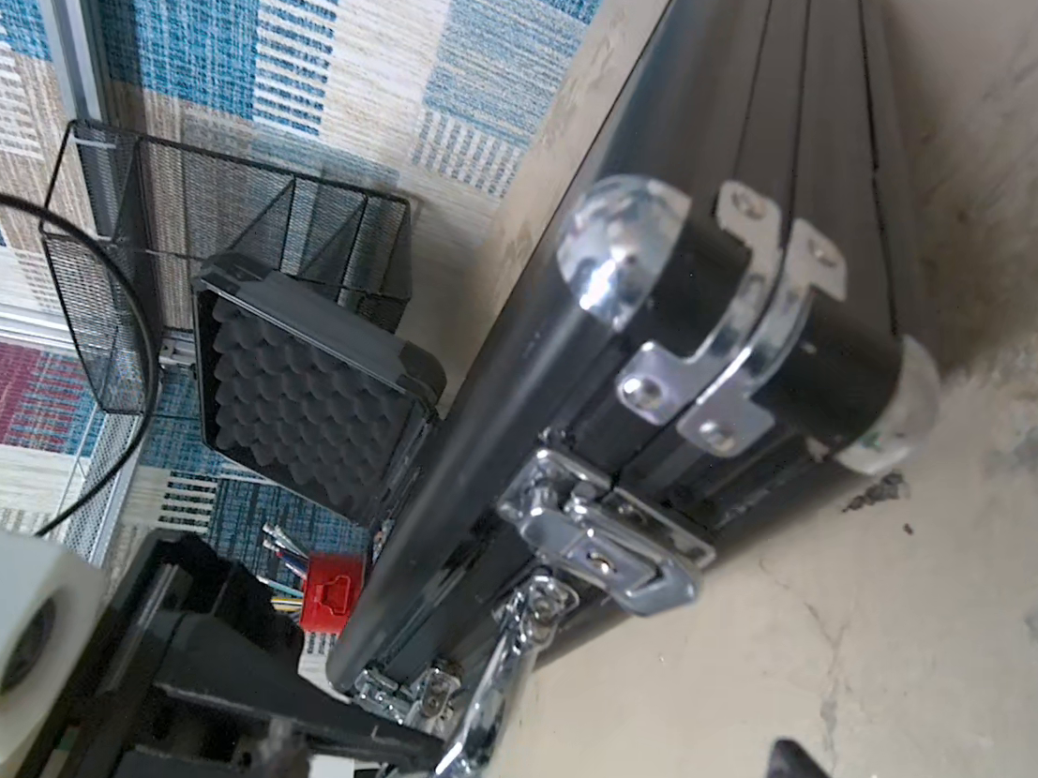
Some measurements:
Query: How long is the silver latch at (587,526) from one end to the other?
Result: Estimated 5.0 centimetres.
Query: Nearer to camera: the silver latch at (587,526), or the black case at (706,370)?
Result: The black case is closer.
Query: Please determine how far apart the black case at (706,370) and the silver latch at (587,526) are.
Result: Just about 4.9 centimetres.
